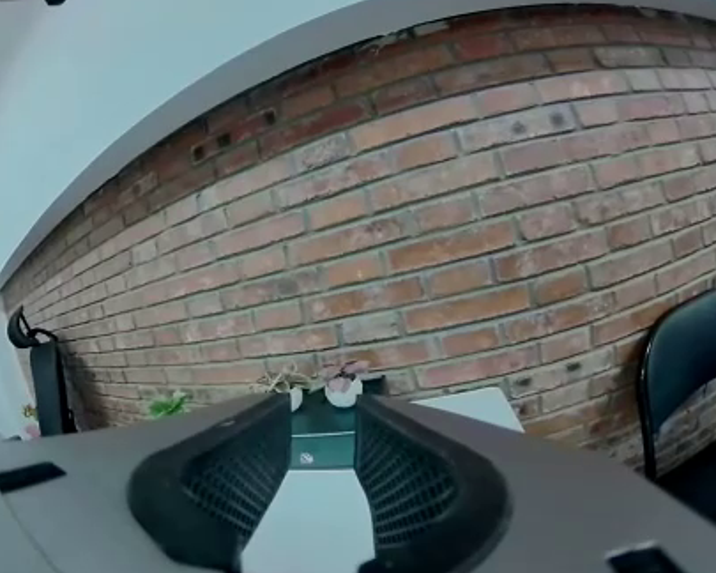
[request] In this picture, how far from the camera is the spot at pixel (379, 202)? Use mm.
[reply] About 470 mm.
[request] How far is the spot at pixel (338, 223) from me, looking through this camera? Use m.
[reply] The spot at pixel (338, 223) sits about 0.490 m away.
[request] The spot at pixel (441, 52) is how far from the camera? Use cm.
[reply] The camera is 39.4 cm from the spot at pixel (441, 52).
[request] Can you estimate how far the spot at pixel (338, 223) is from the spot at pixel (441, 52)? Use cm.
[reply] Straight line: 39.3 cm.
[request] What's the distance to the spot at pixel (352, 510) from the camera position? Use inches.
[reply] About 11.5 in.
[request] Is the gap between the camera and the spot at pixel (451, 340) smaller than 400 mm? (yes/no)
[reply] No.
